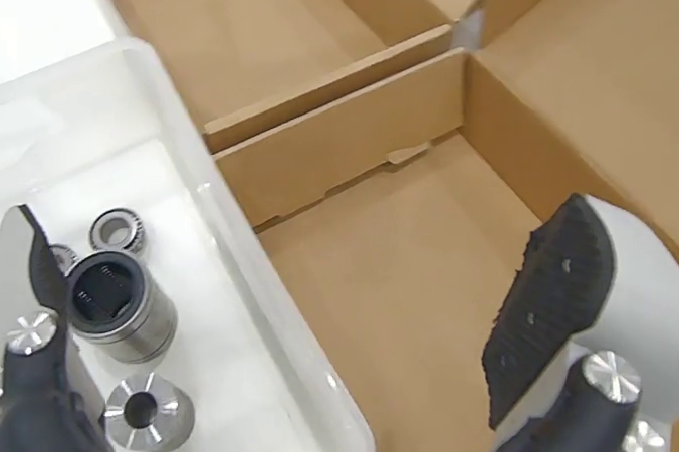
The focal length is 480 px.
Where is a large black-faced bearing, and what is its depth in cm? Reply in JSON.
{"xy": [121, 311], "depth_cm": 26.3}
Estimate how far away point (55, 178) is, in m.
0.38
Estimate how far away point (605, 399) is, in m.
0.07
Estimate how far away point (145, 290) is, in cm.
26.4
